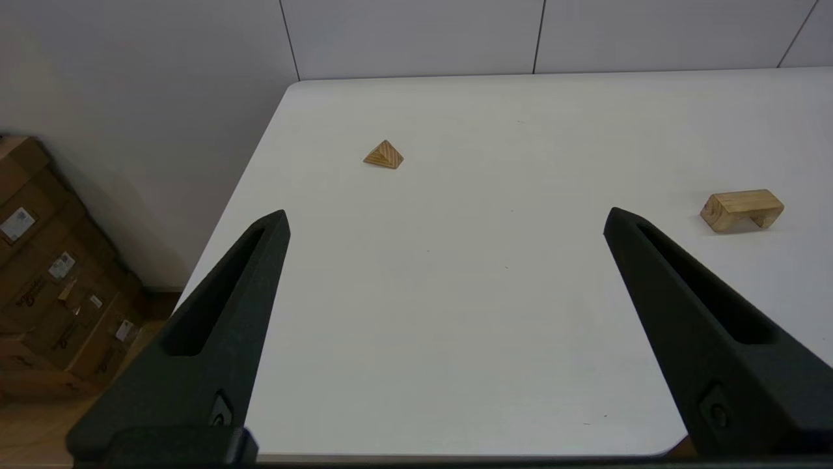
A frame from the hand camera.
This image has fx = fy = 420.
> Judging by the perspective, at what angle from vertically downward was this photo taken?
45 degrees
